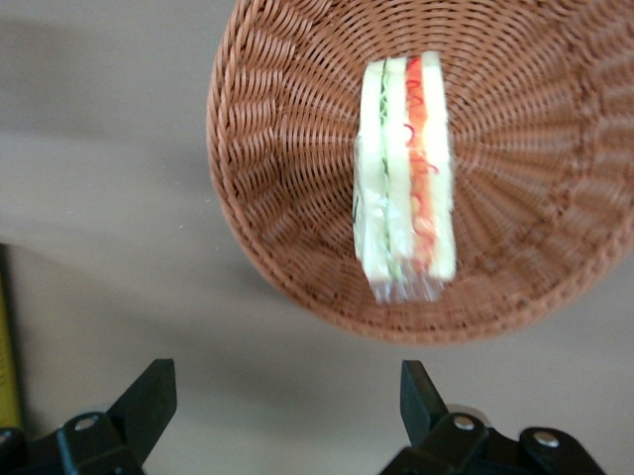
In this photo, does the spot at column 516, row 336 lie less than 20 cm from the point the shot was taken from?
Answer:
no
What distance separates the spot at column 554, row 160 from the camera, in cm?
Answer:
27.6 cm
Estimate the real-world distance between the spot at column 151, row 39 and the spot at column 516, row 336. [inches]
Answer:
15.3 in
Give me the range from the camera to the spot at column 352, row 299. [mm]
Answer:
304 mm
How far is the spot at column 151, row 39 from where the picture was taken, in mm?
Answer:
288 mm
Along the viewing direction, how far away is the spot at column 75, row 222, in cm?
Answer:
34.7 cm
